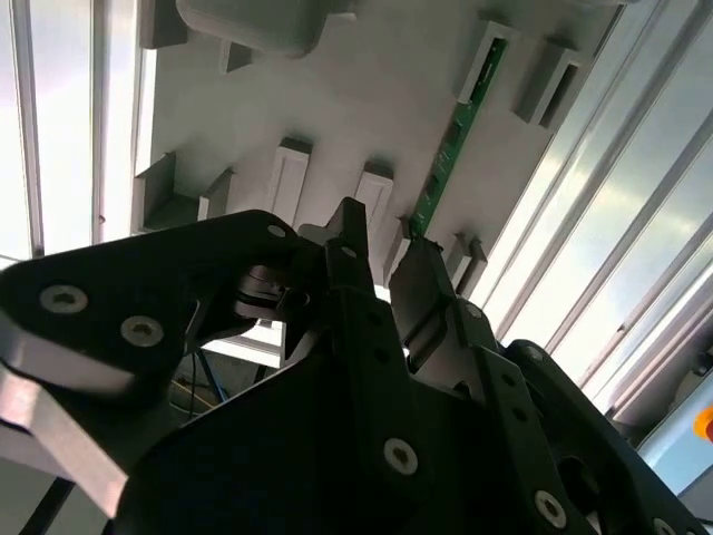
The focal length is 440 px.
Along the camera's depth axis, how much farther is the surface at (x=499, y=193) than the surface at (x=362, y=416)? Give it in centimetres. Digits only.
18.3
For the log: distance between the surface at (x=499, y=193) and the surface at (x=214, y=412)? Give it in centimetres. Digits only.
22.0
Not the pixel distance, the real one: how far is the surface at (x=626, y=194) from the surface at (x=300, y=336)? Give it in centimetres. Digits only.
23.0
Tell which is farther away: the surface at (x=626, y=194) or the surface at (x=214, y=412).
surface at (x=626, y=194)
